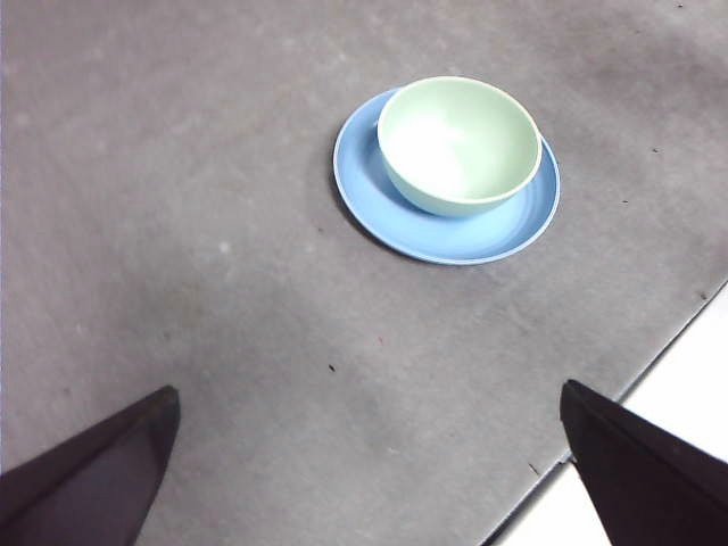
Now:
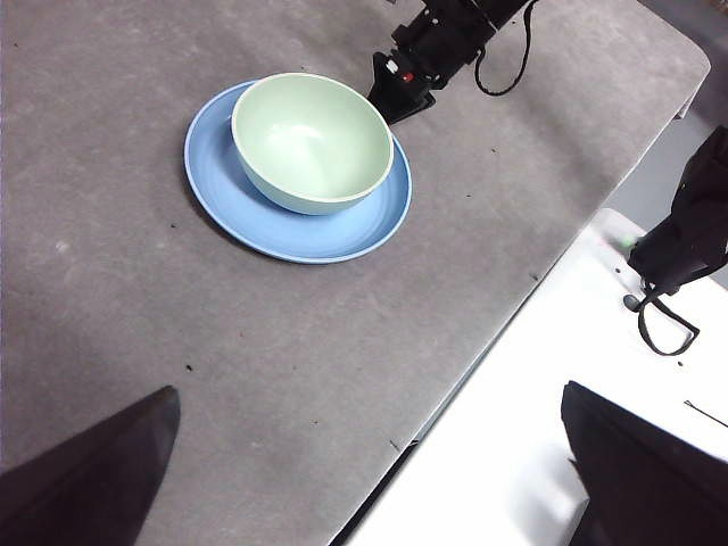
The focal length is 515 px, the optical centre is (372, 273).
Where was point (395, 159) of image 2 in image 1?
[542, 160]
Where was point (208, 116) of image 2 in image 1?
[356, 123]
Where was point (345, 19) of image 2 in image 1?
[491, 16]
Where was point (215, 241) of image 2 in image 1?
[358, 246]
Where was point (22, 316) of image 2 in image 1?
[190, 310]
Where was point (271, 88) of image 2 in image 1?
[417, 93]
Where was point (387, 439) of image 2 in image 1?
[526, 462]
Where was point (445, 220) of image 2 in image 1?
[596, 228]
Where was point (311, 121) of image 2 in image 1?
[454, 124]
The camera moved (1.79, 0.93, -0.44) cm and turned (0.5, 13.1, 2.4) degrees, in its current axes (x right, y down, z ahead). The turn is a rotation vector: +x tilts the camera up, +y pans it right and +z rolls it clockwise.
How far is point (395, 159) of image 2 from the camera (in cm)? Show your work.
Match in image 1: (542, 160)
Lens distortion: small
With the camera's turn undone = (542, 160) rotated by (-0.5, -13.1, -2.4) degrees = (414, 165)
Disparity in x = 414 - 395 = 19 px
Pixels from centre = 414 - 372 = 42 px
Depth = (focal length · move right - pixels from centre · move ahead) / disparity = (515 · 1.79 - 42 · (-0.44)) / 19 = (921.85 - (-18.48)) / 19 = 940.33 / 19 = 49.5 cm
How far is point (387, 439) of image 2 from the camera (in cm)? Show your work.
Match in image 1: (526, 462)
Lens distortion: small
With the camera's turn undone = (526, 462) rotated by (-0.5, -13.1, -2.4) degrees = (412, 455)
Disparity in x = 412 - 387 = 25 px
Pixels from centre = 412 - 372 = 40 px
Depth = (focal length · move right - pixels from centre · move ahead) / disparity = (515 · 1.79 - 40 · (-0.44)) / 25 = (921.85 - (-17.6)) / 25 = 939.45 / 25 = 37.6 cm
